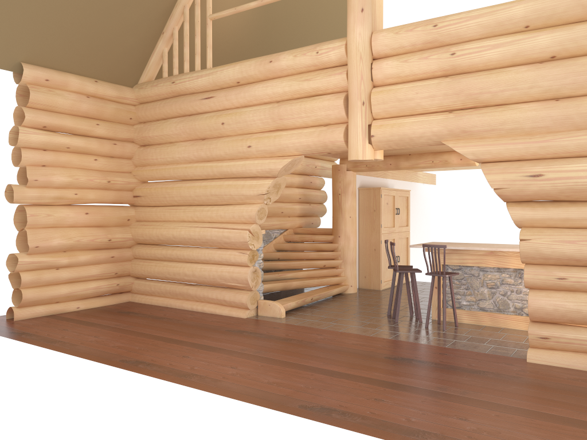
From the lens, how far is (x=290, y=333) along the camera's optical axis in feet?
25.1

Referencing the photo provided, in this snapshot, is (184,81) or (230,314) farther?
(184,81)

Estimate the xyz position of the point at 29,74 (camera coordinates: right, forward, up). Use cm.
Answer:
(-448, 862, 246)

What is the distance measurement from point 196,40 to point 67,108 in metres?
2.68

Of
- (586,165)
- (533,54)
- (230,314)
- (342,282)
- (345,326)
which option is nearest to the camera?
(586,165)

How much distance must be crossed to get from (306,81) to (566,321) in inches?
197

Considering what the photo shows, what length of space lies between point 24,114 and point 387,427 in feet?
26.3

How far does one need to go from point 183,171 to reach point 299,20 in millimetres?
5284

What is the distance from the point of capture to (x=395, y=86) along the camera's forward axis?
723 centimetres

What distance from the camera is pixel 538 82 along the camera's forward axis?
6.15 metres

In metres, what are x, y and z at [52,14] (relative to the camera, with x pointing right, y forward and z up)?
(-3.99, 8.43, 3.42)

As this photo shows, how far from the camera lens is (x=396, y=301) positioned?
870 centimetres

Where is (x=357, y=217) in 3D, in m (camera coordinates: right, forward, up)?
(1.54, 12.18, 0.05)

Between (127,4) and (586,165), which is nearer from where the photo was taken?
(586,165)

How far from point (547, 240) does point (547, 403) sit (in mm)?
2060

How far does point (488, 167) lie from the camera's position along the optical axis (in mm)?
6494

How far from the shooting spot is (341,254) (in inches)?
451

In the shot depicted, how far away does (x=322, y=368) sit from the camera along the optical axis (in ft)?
19.4

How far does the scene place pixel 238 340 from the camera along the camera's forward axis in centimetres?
727

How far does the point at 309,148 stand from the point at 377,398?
4.26 metres

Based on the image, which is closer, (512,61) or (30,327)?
(512,61)

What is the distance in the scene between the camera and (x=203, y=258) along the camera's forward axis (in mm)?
9358

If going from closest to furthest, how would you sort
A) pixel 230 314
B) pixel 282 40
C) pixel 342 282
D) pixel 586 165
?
pixel 586 165, pixel 230 314, pixel 342 282, pixel 282 40
